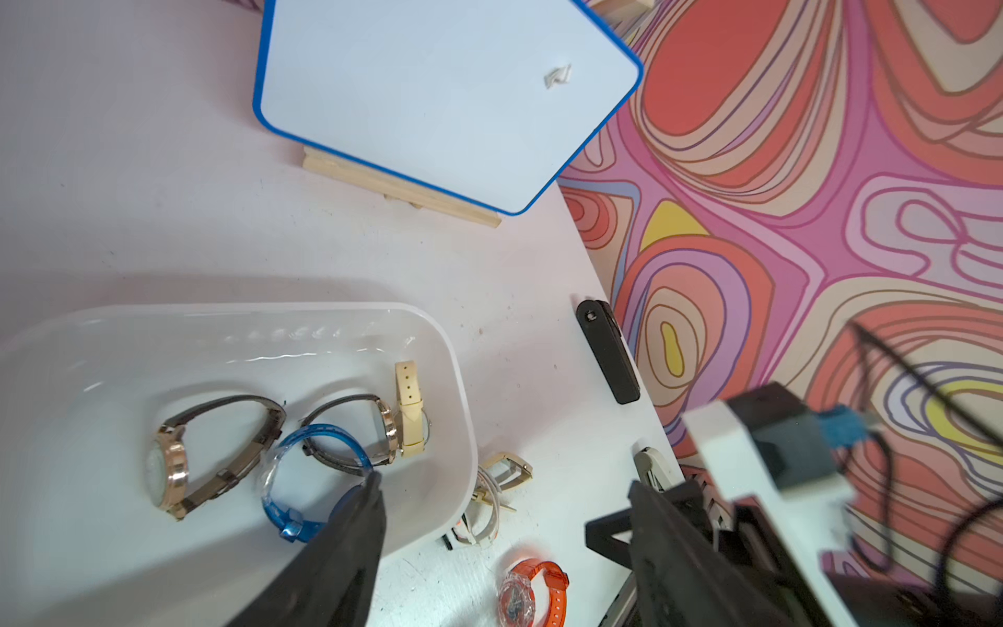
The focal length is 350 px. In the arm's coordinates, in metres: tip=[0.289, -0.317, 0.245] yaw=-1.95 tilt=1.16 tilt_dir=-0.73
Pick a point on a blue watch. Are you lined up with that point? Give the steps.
Blue watch: pixel (319, 436)
Going straight down, the gripper lands at: (301, 531)
Offset right in the picture ~ -0.005 m (measured parallel to the ground, though from here the point appears right of the landing spot)
Offset up in the picture ~ 0.058 m
Picture right, in the arm's axes = (cos(yaw), sin(yaw)) = (cos(-1.95), sin(-1.95)) = (-0.370, -0.929)
Picture up, in the arm's axes = (-sin(yaw), cos(yaw)) = (0.929, -0.370)
Move = offset right * picture right + offset up * picture up = -0.005 * (-0.370, -0.929) + 0.058 * (0.929, -0.370) = (0.056, -0.017) m
New position = tip + move = (0.289, -0.317) + (0.056, -0.017) = (0.345, -0.334) m
Distance to move = sqrt(0.056**2 + (-0.017)**2) = 0.059 m
Lined up (within 0.02 m)? 0.059 >= 0.02, so no
